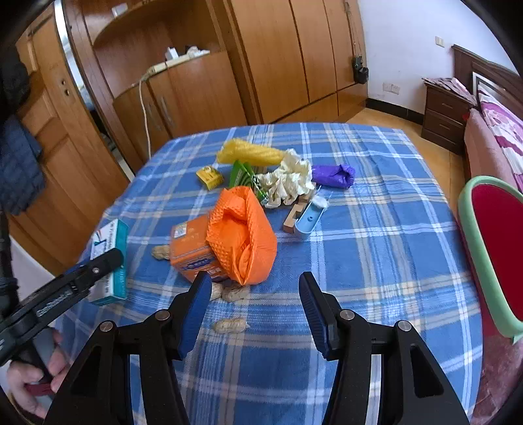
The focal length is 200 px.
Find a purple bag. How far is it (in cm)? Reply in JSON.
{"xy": [333, 175], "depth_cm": 22.4}
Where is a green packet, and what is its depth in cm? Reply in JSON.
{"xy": [244, 177], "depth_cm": 23.8}
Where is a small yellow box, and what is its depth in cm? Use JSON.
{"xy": [209, 177], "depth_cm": 28.2}
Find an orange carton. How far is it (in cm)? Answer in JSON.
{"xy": [191, 252], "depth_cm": 15.4}
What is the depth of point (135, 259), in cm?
23.1
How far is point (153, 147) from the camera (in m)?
0.822
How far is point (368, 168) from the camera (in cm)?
24.8
